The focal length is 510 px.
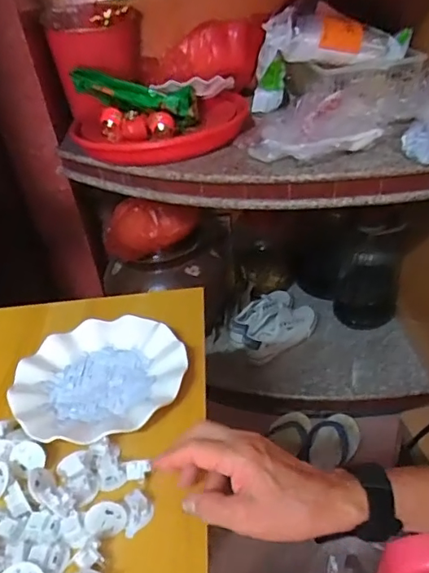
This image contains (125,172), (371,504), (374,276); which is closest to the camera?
(371,504)

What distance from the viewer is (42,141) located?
3.926ft

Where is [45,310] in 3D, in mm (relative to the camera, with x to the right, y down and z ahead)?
(-231, 35, 706)

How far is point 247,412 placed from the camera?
1.26 m

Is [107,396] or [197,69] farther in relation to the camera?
[197,69]

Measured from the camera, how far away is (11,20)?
1.16 metres

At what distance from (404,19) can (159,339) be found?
91.9 centimetres

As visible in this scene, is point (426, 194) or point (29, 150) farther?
point (29, 150)

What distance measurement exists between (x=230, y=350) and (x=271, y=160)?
21.97 inches

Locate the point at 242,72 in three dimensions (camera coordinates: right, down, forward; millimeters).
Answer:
(65, -483, 1233)

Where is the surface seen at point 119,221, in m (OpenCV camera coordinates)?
(-0.210, -0.139, 1.159)

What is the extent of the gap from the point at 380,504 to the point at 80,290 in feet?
3.69

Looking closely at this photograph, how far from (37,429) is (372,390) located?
2.823 feet

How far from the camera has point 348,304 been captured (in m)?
1.32

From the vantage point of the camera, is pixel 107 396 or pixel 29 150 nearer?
pixel 107 396

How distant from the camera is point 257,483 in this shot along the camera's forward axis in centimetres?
35.0

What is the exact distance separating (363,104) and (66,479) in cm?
76.4

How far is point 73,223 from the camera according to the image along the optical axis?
4.179 feet

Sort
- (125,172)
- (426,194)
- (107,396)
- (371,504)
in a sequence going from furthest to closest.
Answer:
(125,172)
(426,194)
(107,396)
(371,504)

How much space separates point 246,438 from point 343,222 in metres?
1.08

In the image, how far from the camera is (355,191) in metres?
0.87

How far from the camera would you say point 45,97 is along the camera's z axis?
1147mm

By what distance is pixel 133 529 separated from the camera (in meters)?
0.41
